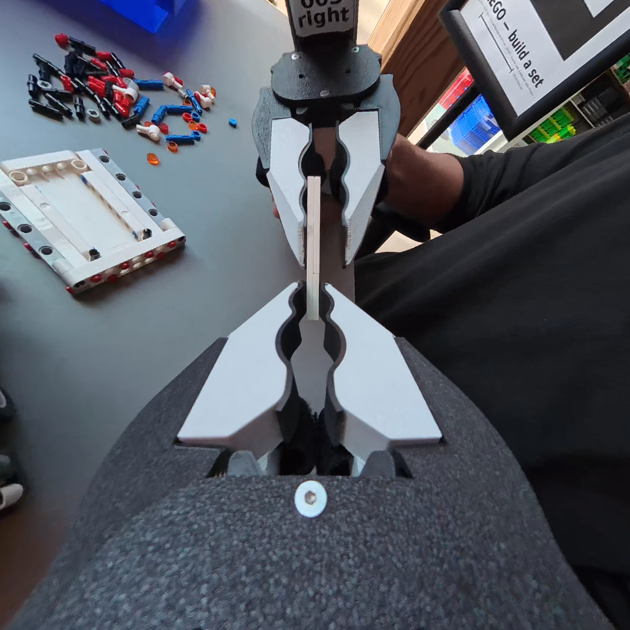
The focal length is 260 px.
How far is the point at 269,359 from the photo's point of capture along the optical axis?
0.087 meters

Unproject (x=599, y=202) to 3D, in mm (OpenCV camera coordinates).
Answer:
(246, -97, 228)

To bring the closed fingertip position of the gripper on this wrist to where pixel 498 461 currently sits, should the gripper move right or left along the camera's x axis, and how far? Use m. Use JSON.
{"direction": "right", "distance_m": 0.041}

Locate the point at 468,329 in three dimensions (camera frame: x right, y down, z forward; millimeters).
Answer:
(156, 15, 269)

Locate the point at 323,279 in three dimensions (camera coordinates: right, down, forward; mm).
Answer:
(8, -34, 253)

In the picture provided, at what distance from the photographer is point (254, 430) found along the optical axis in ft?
0.217

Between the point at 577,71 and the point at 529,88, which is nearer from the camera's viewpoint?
the point at 577,71

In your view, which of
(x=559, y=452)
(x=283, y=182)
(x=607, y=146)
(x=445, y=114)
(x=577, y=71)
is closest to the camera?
(x=283, y=182)

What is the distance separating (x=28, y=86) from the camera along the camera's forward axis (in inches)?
7.22

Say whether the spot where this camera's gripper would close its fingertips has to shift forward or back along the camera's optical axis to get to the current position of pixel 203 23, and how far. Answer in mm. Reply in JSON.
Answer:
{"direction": "forward", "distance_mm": 151}

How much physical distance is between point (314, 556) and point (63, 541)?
0.150m

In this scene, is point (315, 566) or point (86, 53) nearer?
point (315, 566)

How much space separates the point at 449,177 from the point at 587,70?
25.2 centimetres

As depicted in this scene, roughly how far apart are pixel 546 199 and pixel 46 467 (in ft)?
1.403

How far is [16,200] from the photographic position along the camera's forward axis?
0.150 m

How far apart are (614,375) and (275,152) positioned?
0.288 metres

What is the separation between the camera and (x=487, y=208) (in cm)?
34.7

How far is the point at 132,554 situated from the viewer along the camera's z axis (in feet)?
0.141

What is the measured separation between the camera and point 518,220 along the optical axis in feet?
0.894

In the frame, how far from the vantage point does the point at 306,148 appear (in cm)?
16.3

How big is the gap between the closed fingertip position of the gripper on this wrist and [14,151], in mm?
209

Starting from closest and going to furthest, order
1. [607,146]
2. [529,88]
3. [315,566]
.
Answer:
[315,566]
[607,146]
[529,88]

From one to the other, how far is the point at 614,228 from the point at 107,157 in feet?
1.299

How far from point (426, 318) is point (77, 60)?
37.9 centimetres

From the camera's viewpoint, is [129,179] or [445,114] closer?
[129,179]

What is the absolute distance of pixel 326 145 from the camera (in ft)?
0.649

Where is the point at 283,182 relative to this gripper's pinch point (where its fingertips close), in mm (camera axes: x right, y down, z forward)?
(-19, -64, 4)
